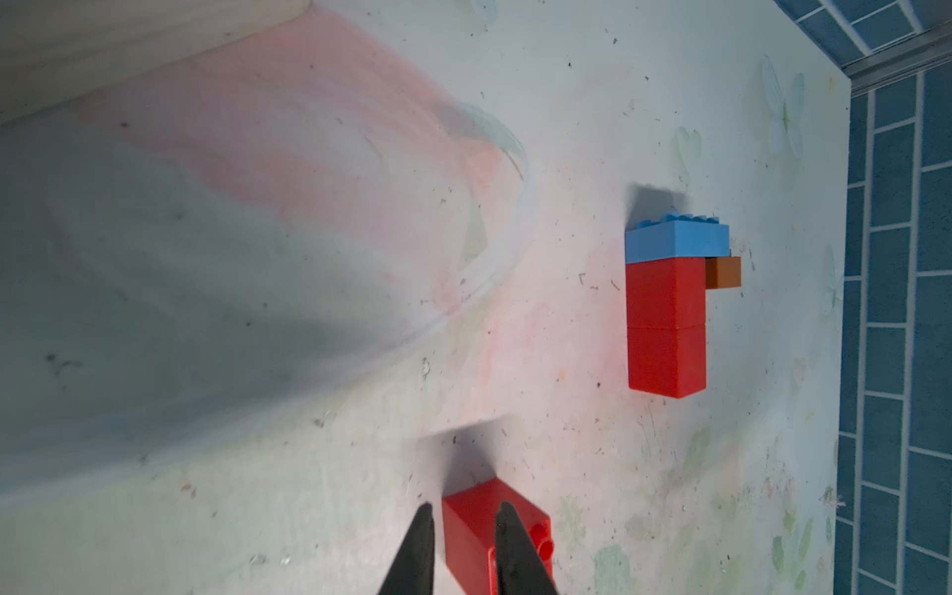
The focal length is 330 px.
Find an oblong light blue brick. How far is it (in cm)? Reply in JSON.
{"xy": [679, 238], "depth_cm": 18.8}
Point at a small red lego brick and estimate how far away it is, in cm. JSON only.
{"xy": [666, 352], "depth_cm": 19.6}
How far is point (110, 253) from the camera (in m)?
0.10
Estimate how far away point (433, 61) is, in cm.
14.4
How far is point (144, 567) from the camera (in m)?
0.10
